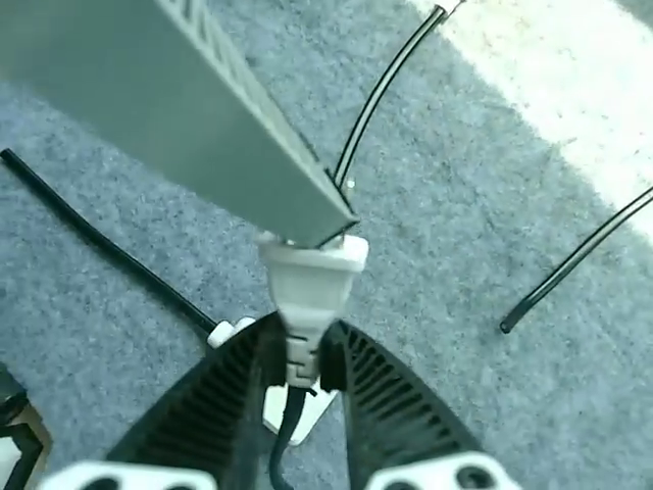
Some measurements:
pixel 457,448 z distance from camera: 8.3 cm
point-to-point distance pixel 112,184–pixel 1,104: 7.1 cm
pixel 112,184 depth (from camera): 21.6 cm
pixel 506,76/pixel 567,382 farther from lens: pixel 506,76
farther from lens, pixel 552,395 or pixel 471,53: pixel 471,53
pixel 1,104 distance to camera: 22.3 cm
